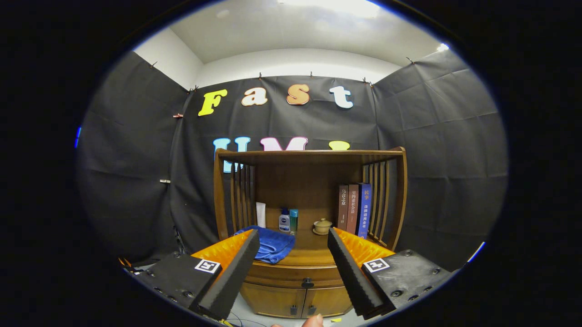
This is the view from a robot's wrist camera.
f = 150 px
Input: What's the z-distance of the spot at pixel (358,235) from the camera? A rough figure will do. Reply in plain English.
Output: From the viewpoint of this photo, the spot at pixel (358,235) is 494 millimetres away.
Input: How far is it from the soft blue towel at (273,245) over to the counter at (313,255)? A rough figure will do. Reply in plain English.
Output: Measured point to point, the soft blue towel at (273,245) and the counter at (313,255) are 147 millimetres apart.
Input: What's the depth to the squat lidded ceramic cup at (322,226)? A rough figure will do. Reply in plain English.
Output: The distance between the lens and the squat lidded ceramic cup at (322,226) is 591 millimetres.
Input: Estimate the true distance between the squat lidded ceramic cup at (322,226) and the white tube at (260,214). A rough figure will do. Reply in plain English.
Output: The segment joining the squat lidded ceramic cup at (322,226) and the white tube at (260,214) has a length of 284 millimetres.
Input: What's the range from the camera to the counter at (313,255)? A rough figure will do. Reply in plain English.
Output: The image puts the counter at (313,255) at a depth of 431 millimetres.
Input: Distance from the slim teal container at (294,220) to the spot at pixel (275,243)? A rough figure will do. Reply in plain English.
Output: Going straight from the spot at pixel (275,243) to the slim teal container at (294,220) covers 203 millimetres.
